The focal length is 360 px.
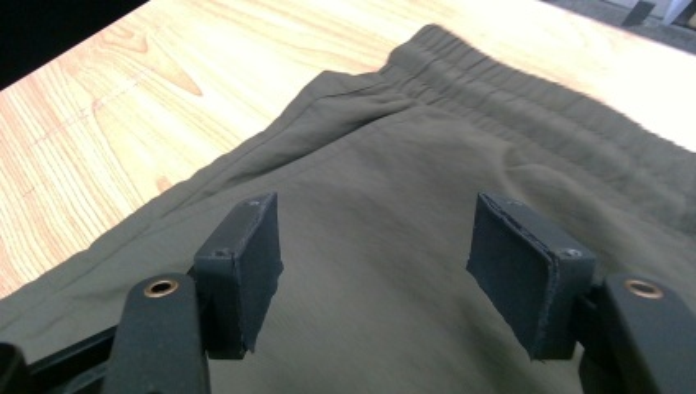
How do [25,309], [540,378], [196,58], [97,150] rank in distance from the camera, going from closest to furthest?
[540,378] < [25,309] < [97,150] < [196,58]

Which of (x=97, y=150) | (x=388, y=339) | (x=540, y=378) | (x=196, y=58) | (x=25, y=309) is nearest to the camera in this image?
(x=540, y=378)

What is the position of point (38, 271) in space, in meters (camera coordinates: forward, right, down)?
(0.178, -0.155, 0.038)

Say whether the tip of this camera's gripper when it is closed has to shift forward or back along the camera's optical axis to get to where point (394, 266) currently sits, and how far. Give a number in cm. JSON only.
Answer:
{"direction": "forward", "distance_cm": 4.6}

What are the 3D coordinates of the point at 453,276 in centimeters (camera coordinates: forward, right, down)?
(15.1, 4.5, 3.4)

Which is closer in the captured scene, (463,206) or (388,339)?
(388,339)

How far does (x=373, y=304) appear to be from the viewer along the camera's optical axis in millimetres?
150

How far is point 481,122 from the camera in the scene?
7.48 inches

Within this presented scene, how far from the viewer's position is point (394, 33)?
0.232 meters

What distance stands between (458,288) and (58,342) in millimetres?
173

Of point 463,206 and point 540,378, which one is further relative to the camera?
point 463,206

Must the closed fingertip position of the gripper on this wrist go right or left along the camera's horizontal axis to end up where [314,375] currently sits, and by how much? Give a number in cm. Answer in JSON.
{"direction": "left", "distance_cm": 2.1}

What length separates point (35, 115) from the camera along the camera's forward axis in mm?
236

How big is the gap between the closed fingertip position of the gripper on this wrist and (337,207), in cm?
6.6

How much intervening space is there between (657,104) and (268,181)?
20.6cm

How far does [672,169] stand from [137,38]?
34.0cm

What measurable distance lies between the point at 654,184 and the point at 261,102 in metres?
0.206

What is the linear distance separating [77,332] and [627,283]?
19.6 cm

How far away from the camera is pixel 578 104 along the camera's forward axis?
179 mm

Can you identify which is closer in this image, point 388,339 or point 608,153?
point 388,339

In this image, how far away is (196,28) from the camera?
26.1cm

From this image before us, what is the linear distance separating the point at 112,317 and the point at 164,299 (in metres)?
0.121

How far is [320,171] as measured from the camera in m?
0.187

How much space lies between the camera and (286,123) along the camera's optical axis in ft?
0.639

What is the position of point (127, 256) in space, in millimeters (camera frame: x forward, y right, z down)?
(171, -106, 29)

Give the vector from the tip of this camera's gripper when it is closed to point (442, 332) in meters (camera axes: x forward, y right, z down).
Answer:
(0.029, 0.029, 0.047)

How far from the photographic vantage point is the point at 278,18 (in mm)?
255
